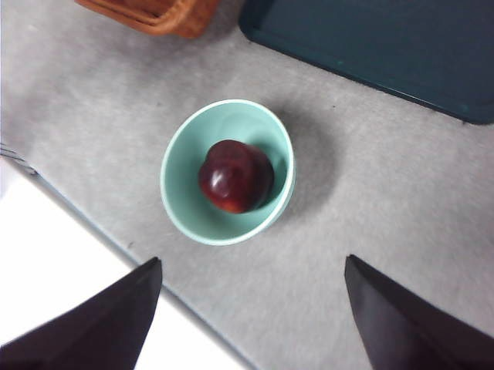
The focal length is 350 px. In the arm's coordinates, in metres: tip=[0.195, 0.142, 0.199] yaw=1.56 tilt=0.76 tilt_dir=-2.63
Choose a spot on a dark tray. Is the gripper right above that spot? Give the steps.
Dark tray: pixel (424, 52)
Going straight down, the gripper lands at: (347, 276)
Gap right in the image: about 0.074 m
Gap up in the image: about 0.180 m
Image right, in the arm's axes = (cos(yaw), sin(yaw)) = (cos(1.56), sin(1.56)) = (0.011, 1.000)
Image up, in the arm's axes = (-sin(yaw), cos(yaw)) = (-1.000, 0.011)
Move = gap right * image right + gap up * image up = 0.074 * (0.011, 1.000) + 0.180 * (-1.000, 0.011) = (-0.179, 0.076) m
Goal = tip + move = (0.195, 0.142) + (-0.179, 0.076) = (0.016, 0.218) m
Distance to move = sqrt((-0.179)^2 + 0.076^2) = 0.194 m
Lined up (within 0.02 m)? 0.194 >= 0.02, so no
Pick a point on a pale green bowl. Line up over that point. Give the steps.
Pale green bowl: pixel (244, 121)
Going straight down, the gripper lands at: (347, 276)
Gap right in the image: about -0.077 m
Gap up in the image: about 0.135 m
Image right, in the arm's axes = (cos(yaw), sin(yaw)) = (cos(1.56), sin(1.56)) = (0.011, 1.000)
Image up, in the arm's axes = (-sin(yaw), cos(yaw)) = (-1.000, 0.011)
Move = gap right * image right + gap up * image up = -0.077 * (0.011, 1.000) + 0.135 * (-1.000, 0.011) = (-0.136, -0.076) m
Goal = tip + move = (0.195, 0.142) + (-0.136, -0.076) = (0.059, 0.066) m
Distance to move = sqrt((-0.136)^2 + (-0.076)^2) = 0.156 m
Already lined up (within 0.02 m)? 0.156 >= 0.02, so no
